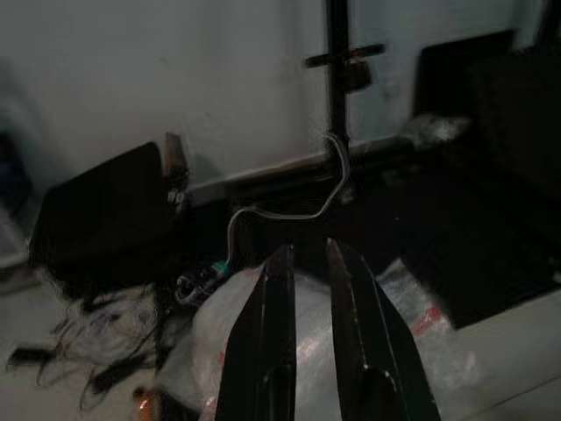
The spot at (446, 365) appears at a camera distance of 895 millimetres.
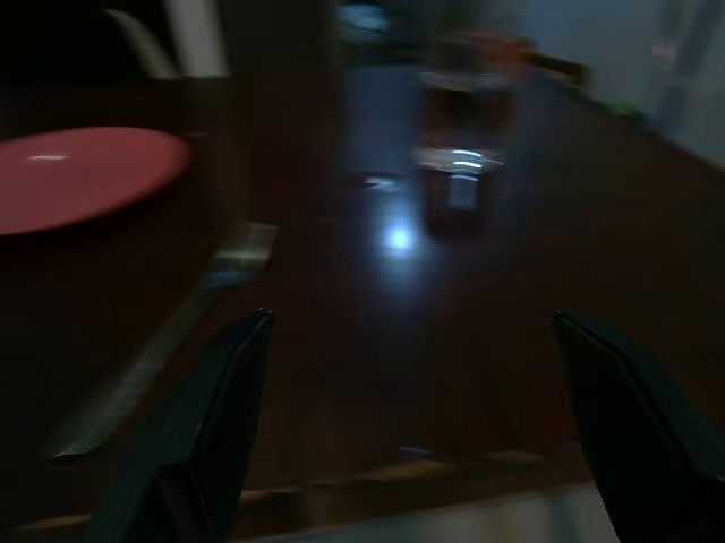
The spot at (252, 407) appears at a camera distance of 90 millimetres.
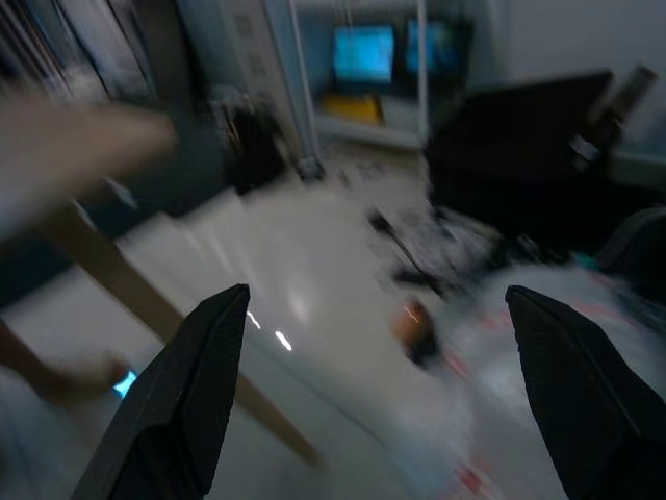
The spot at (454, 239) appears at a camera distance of 1225 millimetres.
